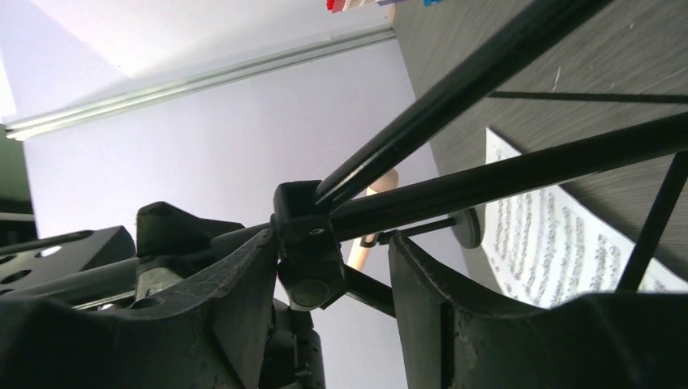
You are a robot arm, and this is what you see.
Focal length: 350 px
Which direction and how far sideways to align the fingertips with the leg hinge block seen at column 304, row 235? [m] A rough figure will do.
left 0.01 m
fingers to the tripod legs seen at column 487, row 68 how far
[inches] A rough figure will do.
3 in
